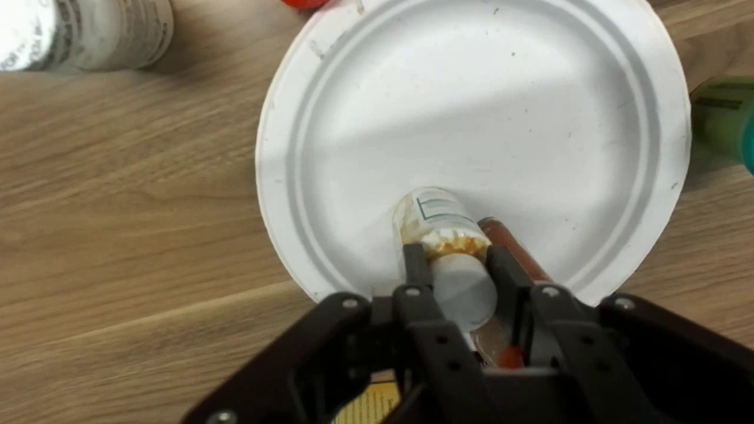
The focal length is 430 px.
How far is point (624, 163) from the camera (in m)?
0.23
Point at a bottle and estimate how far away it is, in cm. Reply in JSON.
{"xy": [433, 222], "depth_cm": 18.1}
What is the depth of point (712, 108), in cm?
21.0
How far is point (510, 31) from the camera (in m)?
0.21
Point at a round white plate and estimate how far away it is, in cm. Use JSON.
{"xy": [503, 100], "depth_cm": 22.2}
